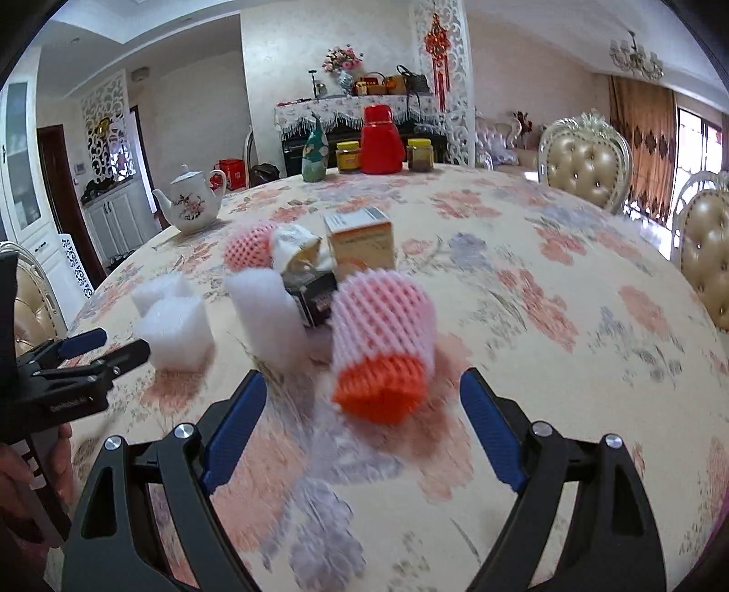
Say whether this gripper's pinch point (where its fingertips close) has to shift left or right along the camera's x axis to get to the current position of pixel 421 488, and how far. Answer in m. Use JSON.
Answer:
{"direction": "right", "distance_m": 0.034}

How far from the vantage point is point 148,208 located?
8.152 ft

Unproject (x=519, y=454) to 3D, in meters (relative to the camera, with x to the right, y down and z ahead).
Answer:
(0.046, 0.046, 0.065)

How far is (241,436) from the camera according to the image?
0.086 m

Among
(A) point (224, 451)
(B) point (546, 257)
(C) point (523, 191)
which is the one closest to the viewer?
(A) point (224, 451)

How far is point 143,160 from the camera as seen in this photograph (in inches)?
112.20

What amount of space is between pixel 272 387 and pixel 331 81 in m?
2.948

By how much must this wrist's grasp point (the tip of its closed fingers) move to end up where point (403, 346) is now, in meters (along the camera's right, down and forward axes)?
(0.023, -0.008, 0.040)

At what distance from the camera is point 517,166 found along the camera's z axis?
101.14 inches

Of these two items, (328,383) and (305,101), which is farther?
(305,101)

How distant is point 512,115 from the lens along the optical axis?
2.751 meters

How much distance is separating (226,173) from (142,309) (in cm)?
279.0

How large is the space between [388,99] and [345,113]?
0.448m

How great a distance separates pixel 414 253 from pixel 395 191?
0.342 meters

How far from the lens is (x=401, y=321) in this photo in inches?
7.06

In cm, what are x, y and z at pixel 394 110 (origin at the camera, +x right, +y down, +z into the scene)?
(28.4, -179.6, 222.6)

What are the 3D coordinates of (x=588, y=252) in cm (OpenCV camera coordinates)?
(38.0, -7.9, 35.8)

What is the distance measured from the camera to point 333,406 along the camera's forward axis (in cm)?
19.8

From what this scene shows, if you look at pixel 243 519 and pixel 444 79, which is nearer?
pixel 243 519

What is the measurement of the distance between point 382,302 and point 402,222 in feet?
1.091

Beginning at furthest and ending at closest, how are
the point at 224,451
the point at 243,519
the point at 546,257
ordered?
the point at 546,257 → the point at 243,519 → the point at 224,451

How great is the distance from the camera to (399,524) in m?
0.122

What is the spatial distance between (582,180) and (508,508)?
1.338 meters

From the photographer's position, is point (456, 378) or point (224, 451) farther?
point (456, 378)

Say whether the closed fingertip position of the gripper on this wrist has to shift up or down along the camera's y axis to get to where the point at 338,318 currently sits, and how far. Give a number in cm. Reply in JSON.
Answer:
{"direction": "up", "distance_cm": 2.3}

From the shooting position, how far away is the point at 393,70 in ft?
7.202

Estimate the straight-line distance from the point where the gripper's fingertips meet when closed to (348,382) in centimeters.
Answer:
4.7
